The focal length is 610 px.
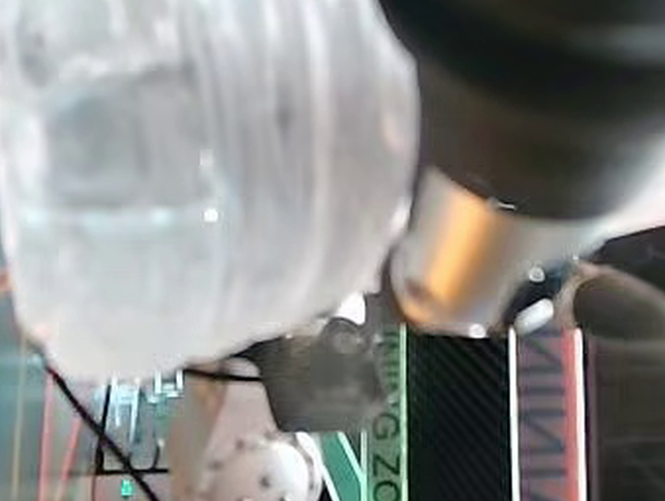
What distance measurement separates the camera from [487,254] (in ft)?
0.353

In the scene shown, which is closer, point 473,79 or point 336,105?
point 473,79

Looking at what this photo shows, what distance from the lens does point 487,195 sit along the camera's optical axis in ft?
0.316

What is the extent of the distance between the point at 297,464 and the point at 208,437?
1.49 inches

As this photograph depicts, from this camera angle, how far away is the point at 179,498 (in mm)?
242

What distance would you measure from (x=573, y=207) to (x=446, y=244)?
0.023 meters

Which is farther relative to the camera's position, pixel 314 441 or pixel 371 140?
pixel 314 441

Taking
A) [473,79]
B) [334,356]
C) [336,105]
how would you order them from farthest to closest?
[334,356] > [336,105] > [473,79]

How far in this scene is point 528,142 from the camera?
0.083 m

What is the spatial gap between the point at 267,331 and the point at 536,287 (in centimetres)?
6.5

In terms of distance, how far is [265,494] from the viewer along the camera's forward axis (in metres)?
0.242

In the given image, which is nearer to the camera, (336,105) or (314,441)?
(336,105)

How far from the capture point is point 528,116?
0.079 meters

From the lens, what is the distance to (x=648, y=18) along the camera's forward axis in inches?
2.50

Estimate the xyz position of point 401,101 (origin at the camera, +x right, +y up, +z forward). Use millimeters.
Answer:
(12, 27, 110)

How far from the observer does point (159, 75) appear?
0.316 ft

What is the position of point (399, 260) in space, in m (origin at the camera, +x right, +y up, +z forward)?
(0.012, -0.002, 0.120)

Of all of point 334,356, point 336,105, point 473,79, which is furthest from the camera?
point 334,356

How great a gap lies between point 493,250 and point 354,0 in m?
0.049

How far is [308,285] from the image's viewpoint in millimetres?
121

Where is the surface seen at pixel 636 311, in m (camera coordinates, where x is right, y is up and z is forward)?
(0.090, -0.017, 0.200)

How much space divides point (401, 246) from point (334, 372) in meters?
0.105
